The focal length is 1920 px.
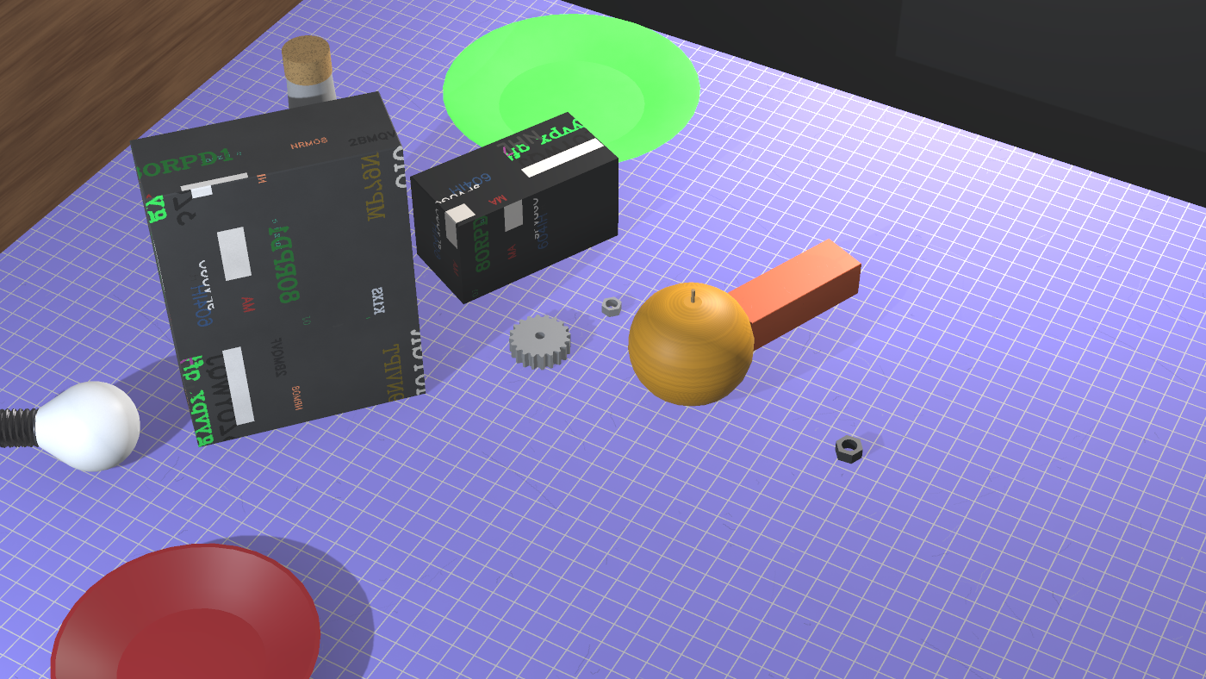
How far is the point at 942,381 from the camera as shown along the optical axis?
4.310 ft

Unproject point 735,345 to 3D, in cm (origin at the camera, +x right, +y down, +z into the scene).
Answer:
(8.6, 0.4, 125.3)

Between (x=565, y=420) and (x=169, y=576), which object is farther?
(x=565, y=420)

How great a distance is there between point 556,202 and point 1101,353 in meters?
0.40

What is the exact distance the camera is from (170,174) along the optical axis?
1.14 metres

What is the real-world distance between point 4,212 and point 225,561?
1.705 feet

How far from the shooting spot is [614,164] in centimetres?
137.4

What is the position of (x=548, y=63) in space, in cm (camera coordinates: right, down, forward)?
(-4.5, -22.6, 157.3)

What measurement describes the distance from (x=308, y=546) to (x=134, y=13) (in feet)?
2.01

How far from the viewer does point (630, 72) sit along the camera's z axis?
156.1 centimetres

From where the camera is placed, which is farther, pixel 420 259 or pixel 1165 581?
pixel 420 259

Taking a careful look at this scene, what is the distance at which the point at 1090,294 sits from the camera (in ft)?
4.52

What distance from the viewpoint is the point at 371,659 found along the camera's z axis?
114.6 centimetres

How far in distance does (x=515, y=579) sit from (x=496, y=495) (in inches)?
2.77

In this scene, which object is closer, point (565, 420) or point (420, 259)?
point (565, 420)

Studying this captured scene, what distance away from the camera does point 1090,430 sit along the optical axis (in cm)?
128.0

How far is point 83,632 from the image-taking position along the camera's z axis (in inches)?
44.83
